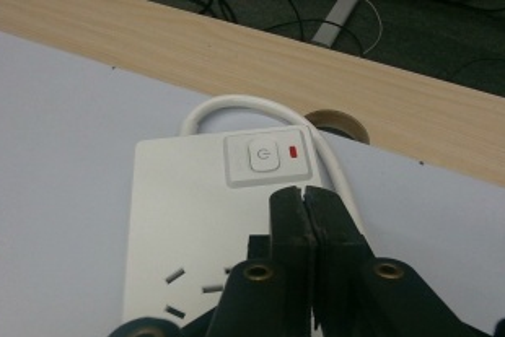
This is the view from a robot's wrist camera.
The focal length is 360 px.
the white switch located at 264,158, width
around 1.3 centimetres
